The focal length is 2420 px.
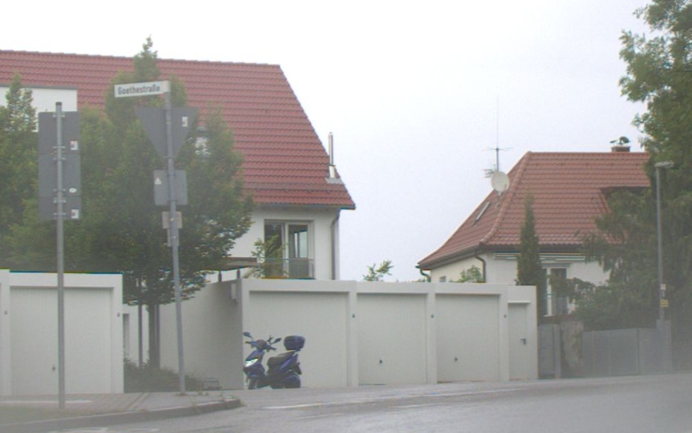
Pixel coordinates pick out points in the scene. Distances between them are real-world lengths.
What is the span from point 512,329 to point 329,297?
757cm

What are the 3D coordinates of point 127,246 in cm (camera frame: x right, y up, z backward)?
(-470, -64, -5208)

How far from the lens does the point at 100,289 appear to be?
5063 cm

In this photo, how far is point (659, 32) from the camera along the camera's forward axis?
151ft

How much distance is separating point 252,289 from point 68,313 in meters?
7.83

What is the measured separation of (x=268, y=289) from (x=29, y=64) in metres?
18.1

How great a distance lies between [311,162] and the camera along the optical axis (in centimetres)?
7212

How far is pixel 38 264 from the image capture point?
164ft

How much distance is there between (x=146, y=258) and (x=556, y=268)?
1023 inches

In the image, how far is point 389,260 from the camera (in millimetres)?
64176

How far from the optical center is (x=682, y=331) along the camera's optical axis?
6891 centimetres

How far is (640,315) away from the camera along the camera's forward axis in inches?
2887

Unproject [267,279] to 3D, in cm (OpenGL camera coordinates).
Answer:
(-185, -145, -5676)

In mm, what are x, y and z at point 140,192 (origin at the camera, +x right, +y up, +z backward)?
(-4406, 508, -51798)

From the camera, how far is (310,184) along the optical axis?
7129 centimetres

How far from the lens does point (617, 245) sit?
247ft

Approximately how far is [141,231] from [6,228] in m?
8.68

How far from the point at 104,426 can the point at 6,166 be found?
38.4m
